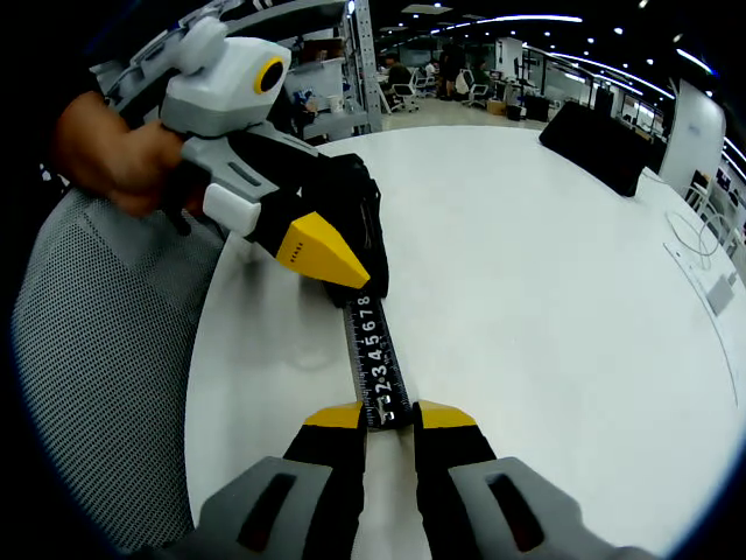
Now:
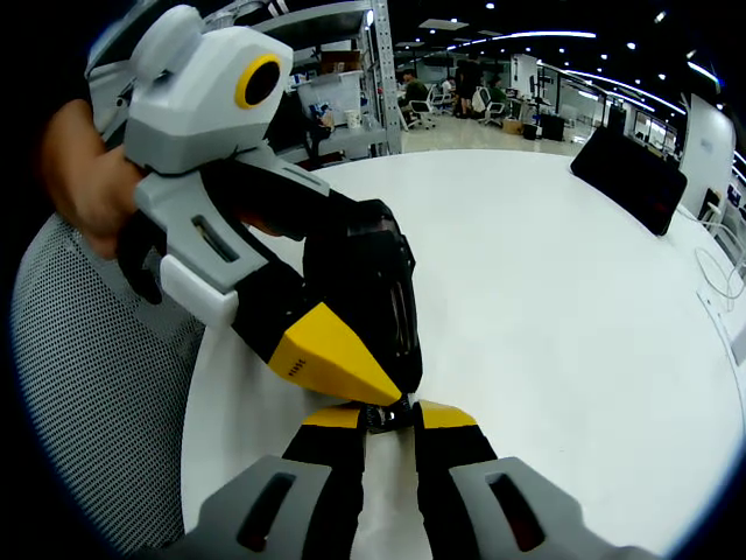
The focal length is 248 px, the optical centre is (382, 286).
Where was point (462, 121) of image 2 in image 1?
[446, 104]
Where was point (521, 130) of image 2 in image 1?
[505, 111]
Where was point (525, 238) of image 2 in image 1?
[485, 192]
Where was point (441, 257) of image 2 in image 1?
[410, 207]
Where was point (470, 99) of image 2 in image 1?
[453, 82]
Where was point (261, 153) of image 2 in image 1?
[265, 127]
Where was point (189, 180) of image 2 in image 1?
[221, 141]
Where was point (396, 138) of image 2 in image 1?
[378, 120]
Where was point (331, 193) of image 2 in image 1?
[319, 155]
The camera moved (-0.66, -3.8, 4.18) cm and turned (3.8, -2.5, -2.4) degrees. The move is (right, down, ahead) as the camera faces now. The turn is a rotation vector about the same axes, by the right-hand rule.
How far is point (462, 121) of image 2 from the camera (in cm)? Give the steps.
Match in image 1: (446, 104)
Lens distortion: too large to triangulate
Estimated depth: about 381.4 cm
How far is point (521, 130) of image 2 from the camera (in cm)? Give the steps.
Match in image 1: (505, 111)
Lens distortion: too large to triangulate
Estimated depth: about 321.4 cm
